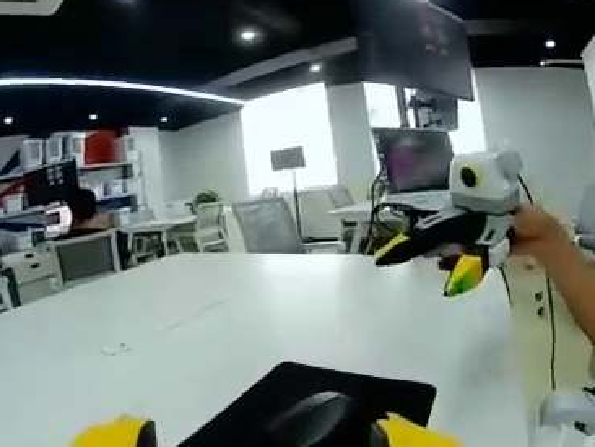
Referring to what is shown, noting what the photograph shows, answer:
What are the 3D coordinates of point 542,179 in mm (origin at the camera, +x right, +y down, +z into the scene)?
(3289, -681, 3719)

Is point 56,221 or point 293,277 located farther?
point 56,221

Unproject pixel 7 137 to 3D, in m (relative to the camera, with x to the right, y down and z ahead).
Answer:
(-4.300, -1.480, 3.691)

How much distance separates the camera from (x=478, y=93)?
398.5 cm

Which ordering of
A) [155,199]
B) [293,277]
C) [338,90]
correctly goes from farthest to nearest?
[155,199]
[338,90]
[293,277]

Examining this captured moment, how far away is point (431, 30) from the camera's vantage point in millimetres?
972

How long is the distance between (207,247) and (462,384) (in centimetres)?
371.1

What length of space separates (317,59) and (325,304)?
4.67m

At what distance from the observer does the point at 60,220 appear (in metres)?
2.55

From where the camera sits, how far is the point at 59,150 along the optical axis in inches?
161.94

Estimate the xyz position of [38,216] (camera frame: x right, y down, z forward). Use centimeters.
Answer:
(-374.5, -20.3, 396.0)

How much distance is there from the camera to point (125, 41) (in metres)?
3.13

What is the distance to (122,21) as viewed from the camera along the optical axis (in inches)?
106.57

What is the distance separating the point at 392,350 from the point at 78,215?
2.09 metres

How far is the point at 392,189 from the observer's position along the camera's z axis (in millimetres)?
1037

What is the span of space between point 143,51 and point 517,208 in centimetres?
432.9

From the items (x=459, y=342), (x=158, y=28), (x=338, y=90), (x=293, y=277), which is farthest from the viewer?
(x=338, y=90)

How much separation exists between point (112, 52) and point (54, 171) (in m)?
1.84

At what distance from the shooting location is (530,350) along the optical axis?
1553mm

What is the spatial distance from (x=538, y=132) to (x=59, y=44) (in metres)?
5.84

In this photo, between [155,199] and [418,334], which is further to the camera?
[155,199]

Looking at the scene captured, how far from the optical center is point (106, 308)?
72.2 centimetres

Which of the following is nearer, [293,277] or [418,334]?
[418,334]
